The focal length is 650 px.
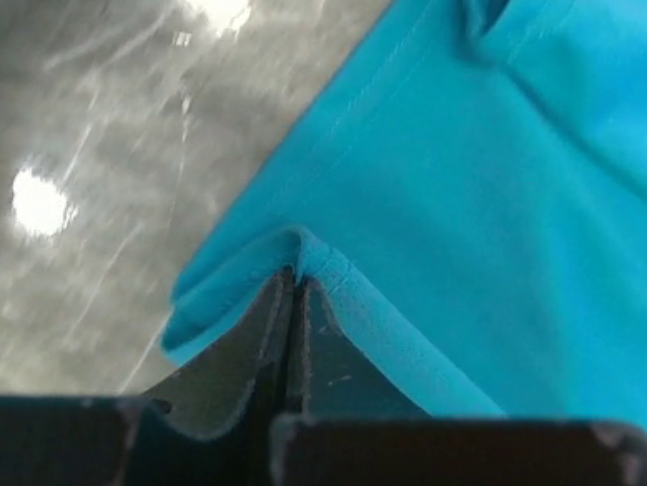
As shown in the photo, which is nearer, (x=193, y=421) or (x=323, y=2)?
(x=193, y=421)

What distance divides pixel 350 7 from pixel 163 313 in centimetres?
10.9

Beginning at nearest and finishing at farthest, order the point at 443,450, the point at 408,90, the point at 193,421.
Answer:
the point at 443,450, the point at 193,421, the point at 408,90

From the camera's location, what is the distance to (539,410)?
0.237 metres

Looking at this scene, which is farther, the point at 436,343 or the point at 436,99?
the point at 436,343

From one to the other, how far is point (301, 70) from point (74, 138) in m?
0.068

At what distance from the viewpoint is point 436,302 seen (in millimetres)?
218

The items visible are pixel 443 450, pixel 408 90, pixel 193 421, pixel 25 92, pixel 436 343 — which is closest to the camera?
pixel 443 450

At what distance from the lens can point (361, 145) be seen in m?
0.200

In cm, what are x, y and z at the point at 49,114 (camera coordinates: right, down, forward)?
(-7.7, -3.6, 18.0)

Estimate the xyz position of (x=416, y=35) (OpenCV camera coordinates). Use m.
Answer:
(0.028, -0.062, 0.193)

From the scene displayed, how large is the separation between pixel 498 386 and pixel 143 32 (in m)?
0.166

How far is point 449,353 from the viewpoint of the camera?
0.225 metres

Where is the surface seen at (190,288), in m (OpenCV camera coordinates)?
(-0.041, 0.014, 0.201)

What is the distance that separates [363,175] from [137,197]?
69 millimetres

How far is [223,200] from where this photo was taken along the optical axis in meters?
0.197

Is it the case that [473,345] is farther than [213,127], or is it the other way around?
[473,345]

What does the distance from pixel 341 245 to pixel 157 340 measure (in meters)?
0.065

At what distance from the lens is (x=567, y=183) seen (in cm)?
21.5

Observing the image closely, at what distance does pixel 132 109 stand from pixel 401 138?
0.081 metres

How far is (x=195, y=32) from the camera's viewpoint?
18.2cm

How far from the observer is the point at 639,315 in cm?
23.7

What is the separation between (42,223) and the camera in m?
0.188
